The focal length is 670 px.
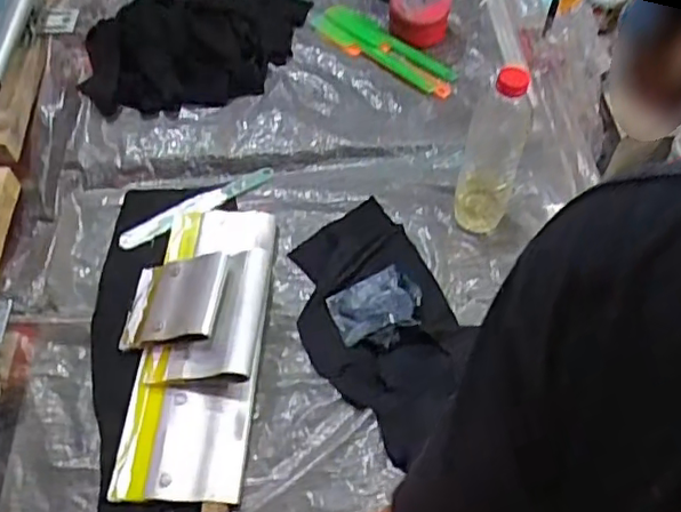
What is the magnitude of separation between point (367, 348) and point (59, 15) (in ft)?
2.33

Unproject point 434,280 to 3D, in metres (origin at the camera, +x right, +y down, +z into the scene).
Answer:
(0.112, 0.029, 0.799)

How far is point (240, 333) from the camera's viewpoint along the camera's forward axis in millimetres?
718

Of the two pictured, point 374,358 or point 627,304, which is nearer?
point 627,304

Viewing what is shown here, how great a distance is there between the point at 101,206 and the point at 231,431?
0.37 m

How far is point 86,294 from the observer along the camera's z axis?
0.81 m

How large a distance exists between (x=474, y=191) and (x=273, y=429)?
0.38 m

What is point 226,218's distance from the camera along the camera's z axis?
839 millimetres

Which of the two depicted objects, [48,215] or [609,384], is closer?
[609,384]

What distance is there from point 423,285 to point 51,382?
43.3 centimetres

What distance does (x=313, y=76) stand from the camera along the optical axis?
98.1 cm

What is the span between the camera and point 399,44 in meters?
1.03

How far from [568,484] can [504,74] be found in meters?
0.46

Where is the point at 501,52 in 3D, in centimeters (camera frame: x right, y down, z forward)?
(24.5, -31.2, 103.1)

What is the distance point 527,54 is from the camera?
1.05 meters

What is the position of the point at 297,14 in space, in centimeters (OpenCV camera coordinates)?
(-7.7, -43.7, 122.0)

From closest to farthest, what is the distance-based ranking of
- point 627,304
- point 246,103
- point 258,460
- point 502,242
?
point 627,304 → point 258,460 → point 502,242 → point 246,103

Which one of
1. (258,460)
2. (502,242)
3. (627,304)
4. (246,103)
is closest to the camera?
(627,304)

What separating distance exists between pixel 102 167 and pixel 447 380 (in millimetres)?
563

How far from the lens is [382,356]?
2.425 feet

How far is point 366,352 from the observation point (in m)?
0.75

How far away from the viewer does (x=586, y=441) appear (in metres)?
0.28
